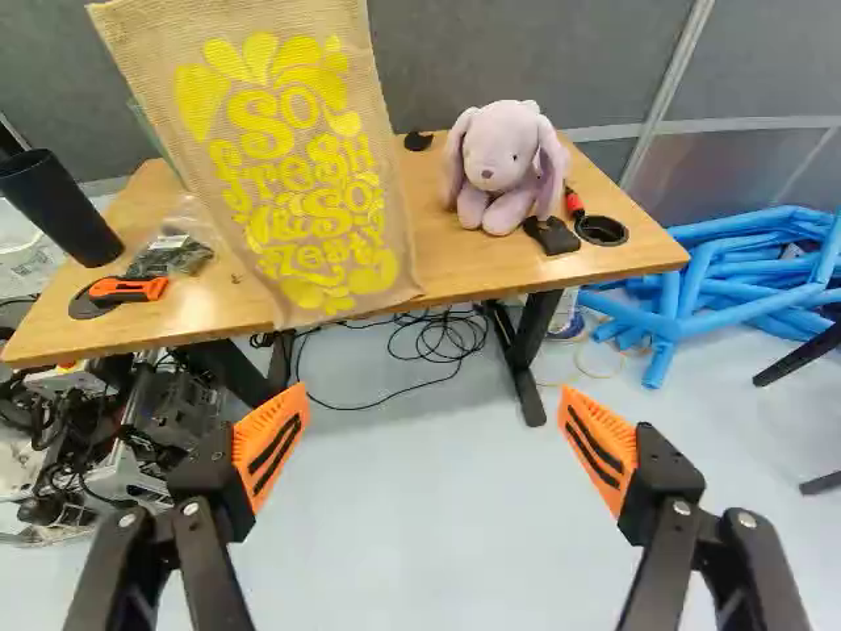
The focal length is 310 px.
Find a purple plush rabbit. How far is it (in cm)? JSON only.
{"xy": [506, 170], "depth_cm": 47.0}
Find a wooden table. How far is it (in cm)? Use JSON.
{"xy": [526, 272], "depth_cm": 49.7}
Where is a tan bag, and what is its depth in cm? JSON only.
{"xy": [283, 158], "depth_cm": 29.9}
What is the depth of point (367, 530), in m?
0.876
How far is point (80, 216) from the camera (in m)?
0.470
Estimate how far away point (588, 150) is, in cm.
112.2
